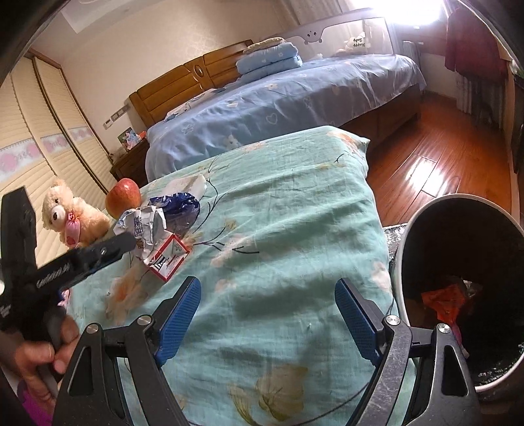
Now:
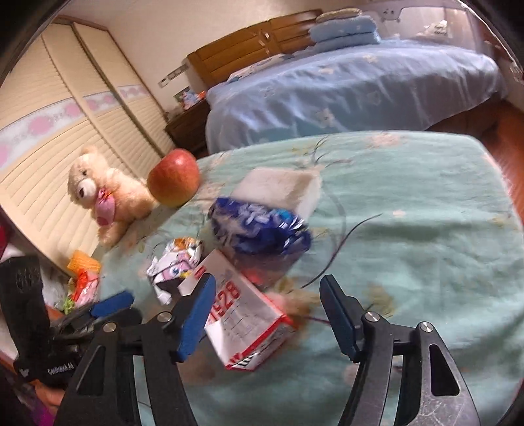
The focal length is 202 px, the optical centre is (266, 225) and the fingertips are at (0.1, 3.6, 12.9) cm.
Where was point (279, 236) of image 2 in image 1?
[178, 202]
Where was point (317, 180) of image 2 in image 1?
[202, 177]
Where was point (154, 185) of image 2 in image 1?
[110, 204]
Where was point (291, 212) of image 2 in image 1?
[185, 193]
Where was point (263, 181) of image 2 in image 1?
[174, 185]
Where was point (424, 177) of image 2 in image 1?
[272, 160]
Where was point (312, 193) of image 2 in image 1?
[198, 184]
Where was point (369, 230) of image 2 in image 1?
[229, 196]
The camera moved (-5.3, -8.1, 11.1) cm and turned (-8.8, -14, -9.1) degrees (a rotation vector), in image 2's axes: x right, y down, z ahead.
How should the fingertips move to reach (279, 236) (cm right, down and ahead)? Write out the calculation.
Same point in image 1: (178, 202)
Lens distortion: small
Corrected for the turn = (178, 202) rotated by (8.8, 14, 9.1) degrees = (237, 163)
Shift in y = 163 - 236 = -73 px
Pixels from centre = 163 - 225 = -62 px
Depth = (focal length × move down - pixels from centre × move ahead) / shift = (202 × (-8.1) - (-62) × 11.1) / (-73) = (-1636.2 - (-688.2)) / (-73) = -948 / (-73) = 13.0 cm
Right of the camera = (x - centre x) × depth / focal length = (279 - 266) × 13.0 / 202 = 0.8 cm
Down from the camera = (y - centre y) × depth / focal length = (236 - 225) × 13.0 / 202 = 0.7 cm
From the fingertips = (right, down, depth) - fingertips = (0.8, 0.7, 13.0) - (0.1, 3.6, 12.9) = (0.7, -2.9, 0.1) cm
Between the fingers? no
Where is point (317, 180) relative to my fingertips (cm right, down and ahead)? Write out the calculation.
Same point in image 1: (202, 177)
Lens distortion: too large to triangulate
Depth ≈ 16.3 cm
Right of the camera ≈ 4.3 cm
Down from the camera ≈ -3.7 cm
From the fingertips = (right, down, depth) - fingertips = (4.3, -3.7, 16.3) - (0.1, 3.6, 12.9) = (4.2, -7.3, 3.4) cm
Between the fingers? no
